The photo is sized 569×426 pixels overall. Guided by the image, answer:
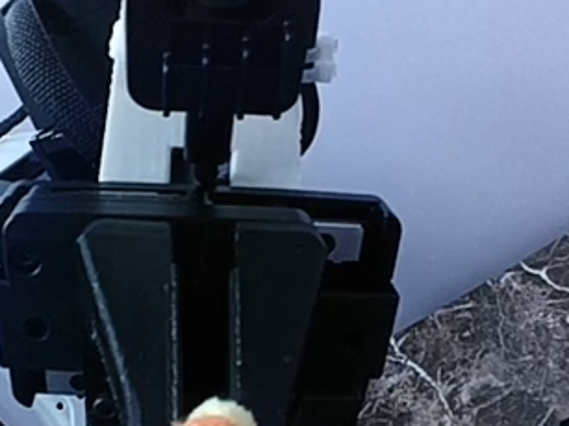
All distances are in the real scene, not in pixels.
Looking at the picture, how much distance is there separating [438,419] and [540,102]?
341 mm

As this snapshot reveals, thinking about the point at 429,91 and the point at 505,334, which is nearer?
the point at 505,334

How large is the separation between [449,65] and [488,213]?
160 mm

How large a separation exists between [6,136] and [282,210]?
0.228m

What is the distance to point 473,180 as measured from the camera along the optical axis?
0.641 metres

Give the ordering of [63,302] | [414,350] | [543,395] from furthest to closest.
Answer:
[414,350]
[543,395]
[63,302]

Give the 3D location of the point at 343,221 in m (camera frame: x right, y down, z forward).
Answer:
(0.015, 0.002, 0.161)

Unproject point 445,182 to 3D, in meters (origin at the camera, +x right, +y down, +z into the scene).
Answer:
(0.166, -0.033, 0.641)

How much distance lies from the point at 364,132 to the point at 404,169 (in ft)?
0.186

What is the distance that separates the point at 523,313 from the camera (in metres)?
0.565

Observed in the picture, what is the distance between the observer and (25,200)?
0.448ft

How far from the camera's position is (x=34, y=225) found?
13.1 cm

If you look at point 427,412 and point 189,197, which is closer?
point 189,197

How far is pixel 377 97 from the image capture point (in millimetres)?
613

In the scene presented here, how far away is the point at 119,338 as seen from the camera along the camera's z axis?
0.110 m

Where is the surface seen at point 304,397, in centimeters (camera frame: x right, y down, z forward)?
(0.6, 4.7, 15.9)

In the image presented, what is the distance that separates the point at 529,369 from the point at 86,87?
1.450 feet

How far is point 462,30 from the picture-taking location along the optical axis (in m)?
0.602

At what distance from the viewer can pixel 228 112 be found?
0.126 m

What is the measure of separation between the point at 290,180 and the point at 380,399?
45.1cm

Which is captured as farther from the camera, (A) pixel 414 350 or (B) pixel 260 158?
(A) pixel 414 350

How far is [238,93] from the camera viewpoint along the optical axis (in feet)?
0.406

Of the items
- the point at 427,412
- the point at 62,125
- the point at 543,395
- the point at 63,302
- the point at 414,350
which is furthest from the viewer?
the point at 414,350
